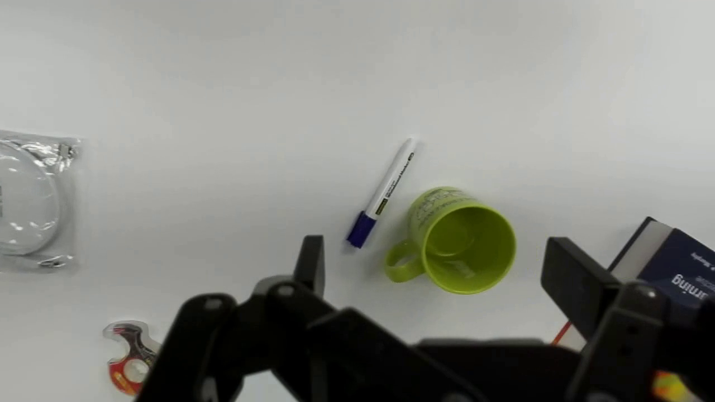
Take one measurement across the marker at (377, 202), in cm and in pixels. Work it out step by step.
Physical size ≈ 13.1 cm
Edges: (352, 244), (415, 140)
Size in pixels = √((415 - 352)² + (244 - 140)²) = 122 px
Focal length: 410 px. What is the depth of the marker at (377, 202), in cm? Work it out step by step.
Distance = focal length × physical size / size in pixels = 410 × 13.1 / 122 = 44.0 cm
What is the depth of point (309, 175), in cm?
44.3
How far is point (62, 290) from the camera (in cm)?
46.0
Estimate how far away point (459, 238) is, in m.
0.454
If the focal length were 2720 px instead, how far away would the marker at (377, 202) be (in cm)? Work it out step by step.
Distance = focal length × physical size / size in pixels = 2720 × 13.1 / 122 = 292.1 cm
